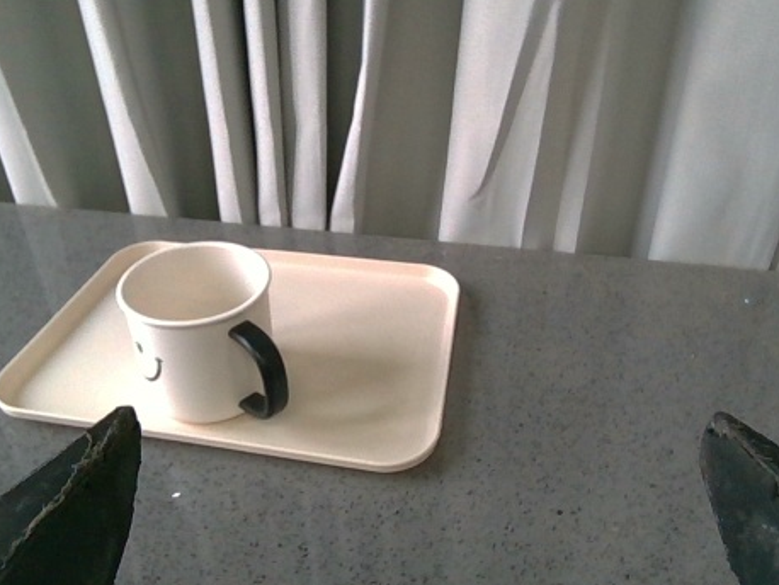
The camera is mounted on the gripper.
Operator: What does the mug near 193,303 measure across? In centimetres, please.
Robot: 8.2 cm or so.
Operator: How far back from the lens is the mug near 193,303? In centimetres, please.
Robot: Maybe 47.1 cm.
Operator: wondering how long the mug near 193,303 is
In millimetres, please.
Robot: I make the mug near 193,303 about 121 mm.
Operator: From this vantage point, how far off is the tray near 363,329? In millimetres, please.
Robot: That's 526 mm.
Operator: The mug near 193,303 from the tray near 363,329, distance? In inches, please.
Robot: I'd say 5.2 in.
